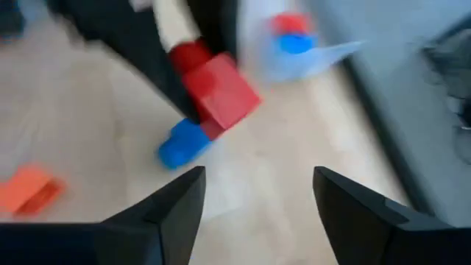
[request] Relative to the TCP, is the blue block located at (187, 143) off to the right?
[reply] nope
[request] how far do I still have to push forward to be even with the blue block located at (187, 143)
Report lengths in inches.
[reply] That'd be 3.9 in.
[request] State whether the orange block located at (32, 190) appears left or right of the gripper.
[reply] From what I can see, left.
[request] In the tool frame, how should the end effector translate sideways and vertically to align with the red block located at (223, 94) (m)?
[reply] In the gripper's frame, pointing the fingers straight at the red block located at (223, 94) calls for a shift of 0.018 m to the left and 0.029 m up.
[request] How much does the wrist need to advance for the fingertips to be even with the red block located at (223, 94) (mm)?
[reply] Around 39 mm forward.
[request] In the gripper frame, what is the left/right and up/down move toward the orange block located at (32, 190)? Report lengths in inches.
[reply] It's 6.1 in to the left and 1.6 in down.
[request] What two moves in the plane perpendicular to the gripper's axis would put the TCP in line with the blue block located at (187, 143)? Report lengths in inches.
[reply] In the end effector's frame, pointing the fingers straight at the blue block located at (187, 143) calls for a shift of 2.1 in to the left and 1.0 in down.
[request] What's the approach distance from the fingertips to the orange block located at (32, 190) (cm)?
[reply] Still 4.5 cm.
